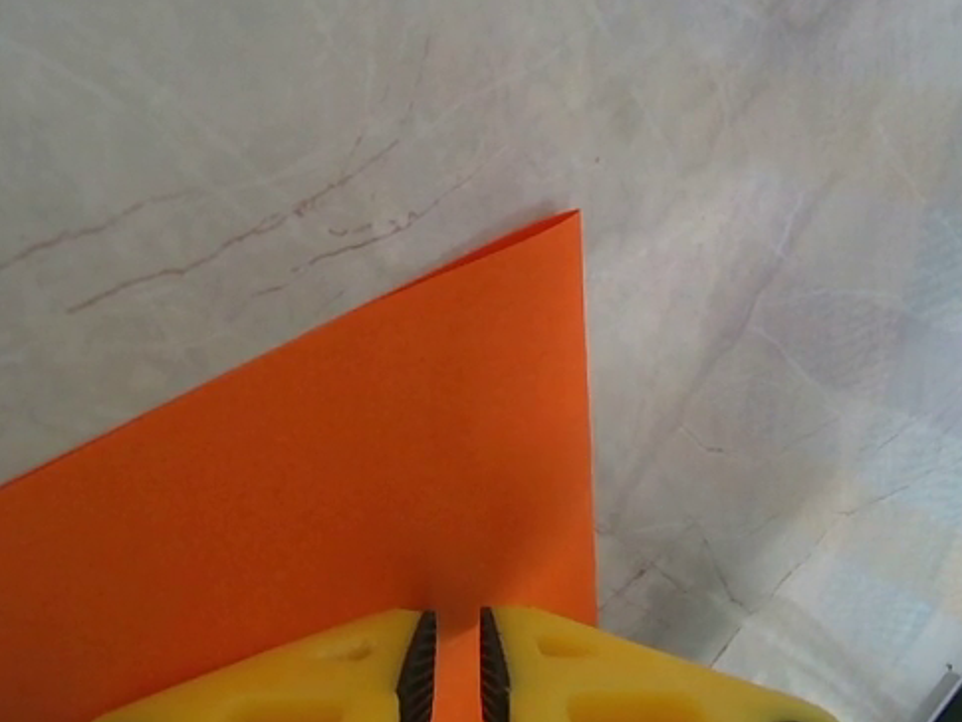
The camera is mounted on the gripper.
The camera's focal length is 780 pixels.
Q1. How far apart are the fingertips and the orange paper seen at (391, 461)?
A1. 2.9cm

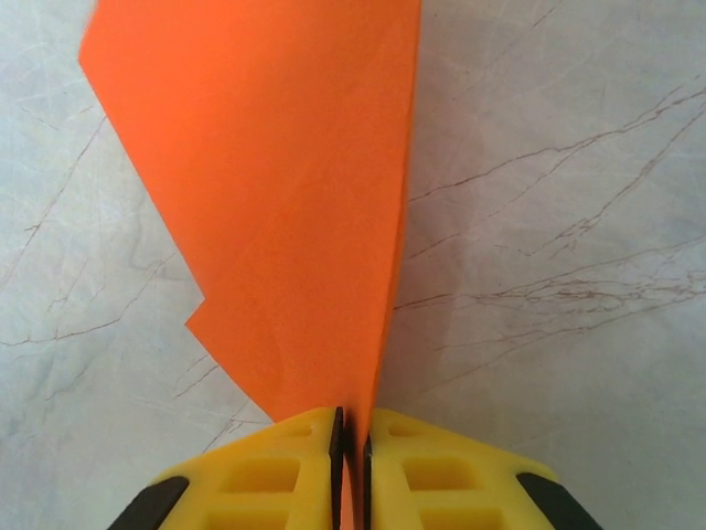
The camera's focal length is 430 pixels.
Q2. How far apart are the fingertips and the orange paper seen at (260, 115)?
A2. 8.0cm

